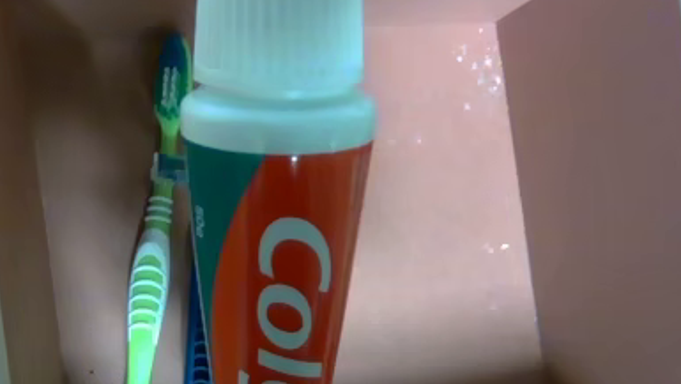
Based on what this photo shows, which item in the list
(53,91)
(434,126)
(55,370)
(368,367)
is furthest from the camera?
(434,126)

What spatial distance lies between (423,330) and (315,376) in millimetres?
172

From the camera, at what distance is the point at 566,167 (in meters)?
0.225

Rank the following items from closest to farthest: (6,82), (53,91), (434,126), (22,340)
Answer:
(22,340) < (6,82) < (53,91) < (434,126)

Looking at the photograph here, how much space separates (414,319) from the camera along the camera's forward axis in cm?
22.8

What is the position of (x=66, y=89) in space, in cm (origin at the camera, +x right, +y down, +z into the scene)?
(-9.4, -3.6, 18.9)

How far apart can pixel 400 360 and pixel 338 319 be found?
16.9cm

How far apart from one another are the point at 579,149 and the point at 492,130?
3.9 centimetres

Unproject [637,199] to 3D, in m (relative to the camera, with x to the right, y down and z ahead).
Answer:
(0.093, 0.003, 0.198)

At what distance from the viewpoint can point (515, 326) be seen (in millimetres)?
243

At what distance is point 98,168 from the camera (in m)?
0.191

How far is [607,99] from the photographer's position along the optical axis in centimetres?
20.4

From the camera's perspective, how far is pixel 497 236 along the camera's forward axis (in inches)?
9.63

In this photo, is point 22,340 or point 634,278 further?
point 634,278

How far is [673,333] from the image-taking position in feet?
0.621

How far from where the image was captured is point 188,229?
19.8 centimetres

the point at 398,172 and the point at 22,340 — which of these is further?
the point at 398,172

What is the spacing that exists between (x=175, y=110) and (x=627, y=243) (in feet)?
0.515

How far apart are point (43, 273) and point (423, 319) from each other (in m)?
0.142

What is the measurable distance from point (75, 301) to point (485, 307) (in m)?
0.158

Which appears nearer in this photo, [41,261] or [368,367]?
[41,261]

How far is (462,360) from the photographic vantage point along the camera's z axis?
0.234 m

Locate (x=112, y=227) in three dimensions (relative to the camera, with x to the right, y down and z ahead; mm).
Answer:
(-79, 12, 191)
